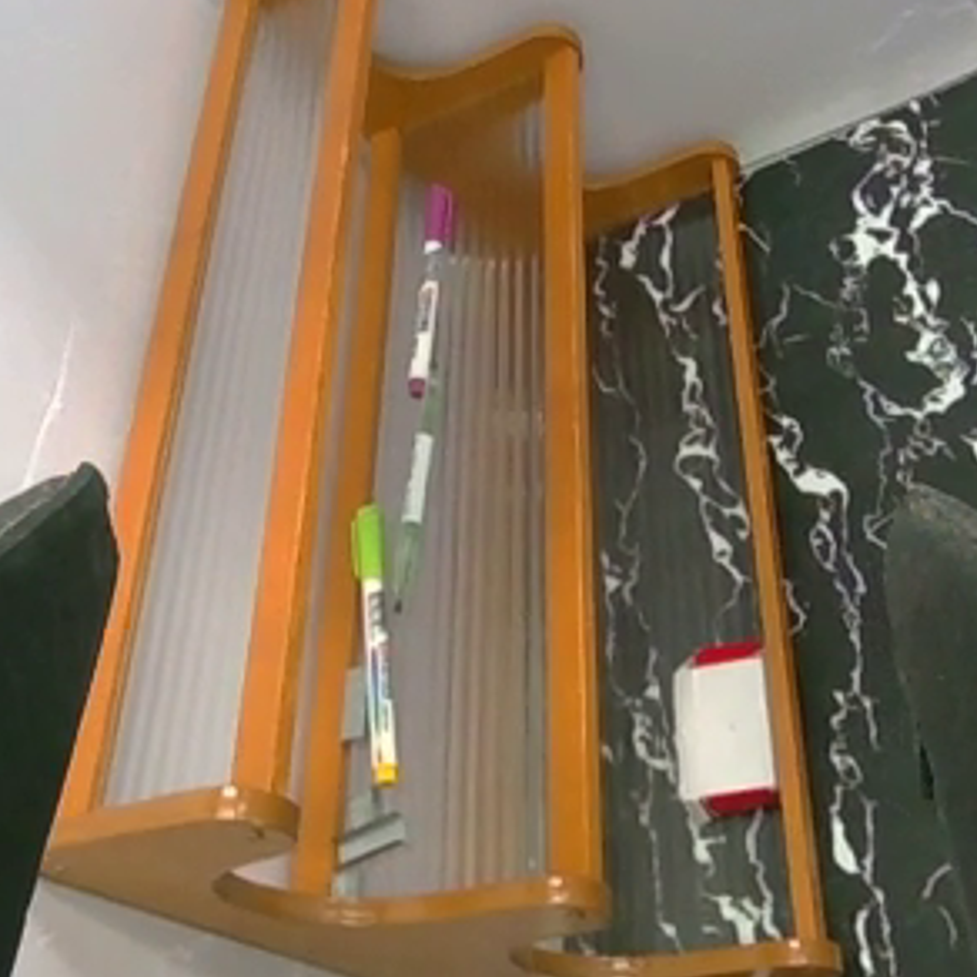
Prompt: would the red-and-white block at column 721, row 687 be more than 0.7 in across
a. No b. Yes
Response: b

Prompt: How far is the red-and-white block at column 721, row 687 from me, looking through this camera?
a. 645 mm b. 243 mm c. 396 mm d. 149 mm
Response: a

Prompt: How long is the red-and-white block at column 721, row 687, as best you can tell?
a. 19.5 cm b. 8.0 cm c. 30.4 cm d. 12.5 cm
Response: b

